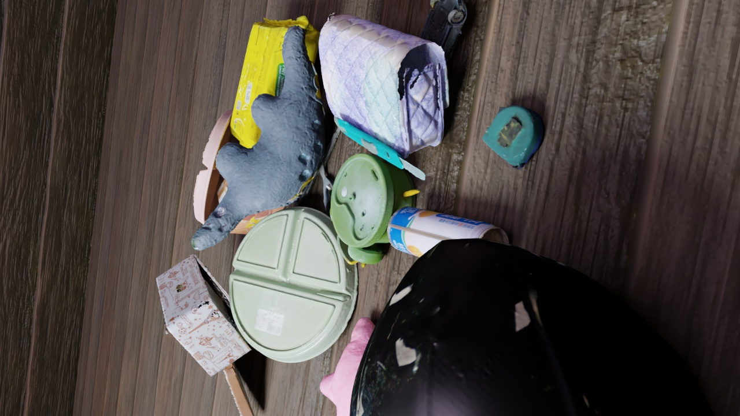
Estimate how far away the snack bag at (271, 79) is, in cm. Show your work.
Endpoints: (279, 20), (250, 148)
True span ≈ 21.5 cm
Apparent span = √((279 - 250)² + (148 - 20)²) = 131 px
Focal length ≈ 530 px
Depth = focal length × true span / apparent span = 530 × 21.5 / 131 = 87.0 cm
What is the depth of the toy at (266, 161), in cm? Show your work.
Endpoints: (306, 50), (194, 249)
True span ≈ 33.8 cm
Apparent span = √((306 - 194)² + (249 - 50)²) = 228 px
Depth = focal length × true span / apparent span = 530 × 33.8 / 228 = 78.6 cm
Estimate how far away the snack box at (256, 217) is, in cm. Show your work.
Endpoints: (223, 180), (283, 208)
True span ≈ 11.8 cm
Apparent span = √((283 - 223)² + (208 - 180)²) = 66 px
Depth = focal length × true span / apparent span = 530 × 11.8 / 66 = 94.8 cm
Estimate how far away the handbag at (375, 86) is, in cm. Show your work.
Endpoints: (403, 32), (403, 158)
True span ≈ 15.0 cm
Apparent span = 158 - 32 = 126 px
Depth = focal length × true span / apparent span = 530 × 15.0 / 126 = 63.1 cm
